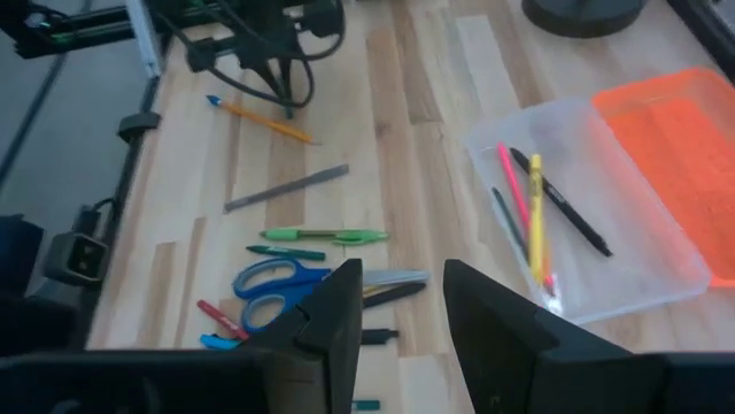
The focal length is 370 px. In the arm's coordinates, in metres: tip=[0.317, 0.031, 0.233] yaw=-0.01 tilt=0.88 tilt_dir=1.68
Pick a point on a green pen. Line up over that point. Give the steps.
Green pen: pixel (271, 251)
Going straight down, the gripper lands at: (420, 371)
Offset right in the image ≈ -0.148 m
Offset up in the image ≈ 0.118 m
Image right, in the arm's axes = (cos(yaw), sin(yaw)) = (cos(-0.01), sin(-0.01)) = (1.000, -0.010)
Image up, in the arm's axes = (-sin(yaw), cos(yaw)) = (0.010, 1.000)
Move = offset right · image right + offset up · image up = -0.148 · (1.000, -0.010) + 0.118 · (0.010, 1.000) = (-0.147, 0.119) m
Target = tip + move = (0.317, 0.031) + (-0.147, 0.119) = (0.170, 0.150) m
Length of the move = √((-0.147)² + 0.119²) = 0.189 m
Lined up already (within 0.02 m)? 0.189 ≥ 0.02, so no
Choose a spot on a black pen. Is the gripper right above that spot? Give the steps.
Black pen: pixel (590, 235)
Going straight down, the gripper lands at: (420, 371)
Offset right in the image ≈ 0.166 m
Offset up in the image ≈ 0.113 m
Image right, in the arm's axes = (cos(yaw), sin(yaw)) = (cos(-0.01), sin(-0.01)) = (1.000, -0.010)
Image up, in the arm's axes = (-sin(yaw), cos(yaw)) = (0.010, 1.000)
Move = offset right · image right + offset up · image up = 0.166 · (1.000, -0.010) + 0.113 · (0.010, 1.000) = (0.167, 0.111) m
Target = tip + move = (0.317, 0.031) + (0.167, 0.111) = (0.484, 0.142) m
Length of the move = √(0.167² + 0.111²) = 0.201 m
Lined up (within 0.02 m)? 0.201 ≥ 0.02, so no
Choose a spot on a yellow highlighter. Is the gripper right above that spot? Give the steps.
Yellow highlighter: pixel (536, 216)
Going straight down, the gripper lands at: (420, 371)
Offset right in the image ≈ 0.118 m
Offset up in the image ≈ 0.130 m
Image right, in the arm's axes = (cos(yaw), sin(yaw)) = (cos(-0.01), sin(-0.01)) = (1.000, -0.010)
Image up, in the arm's axes = (-sin(yaw), cos(yaw)) = (0.010, 1.000)
Move = offset right · image right + offset up · image up = 0.118 · (1.000, -0.010) + 0.130 · (0.010, 1.000) = (0.119, 0.129) m
Target = tip + move = (0.317, 0.031) + (0.119, 0.129) = (0.436, 0.160) m
Length of the move = √(0.119² + 0.129²) = 0.176 m
Lined up (within 0.02 m)? 0.176 ≥ 0.02, so no
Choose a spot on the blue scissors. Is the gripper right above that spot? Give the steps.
Blue scissors: pixel (287, 289)
Going straight down, the gripper lands at: (420, 371)
Offset right in the image ≈ -0.125 m
Offset up in the image ≈ 0.075 m
Image right, in the arm's axes = (cos(yaw), sin(yaw)) = (cos(-0.01), sin(-0.01)) = (1.000, -0.010)
Image up, in the arm's axes = (-sin(yaw), cos(yaw)) = (0.010, 1.000)
Move = offset right · image right + offset up · image up = -0.125 · (1.000, -0.010) + 0.075 · (0.010, 1.000) = (-0.124, 0.076) m
Target = tip + move = (0.317, 0.031) + (-0.124, 0.076) = (0.193, 0.107) m
Length of the move = √((-0.124)² + 0.076²) = 0.145 m
Lined up (within 0.02 m)? 0.145 ≥ 0.02, so no
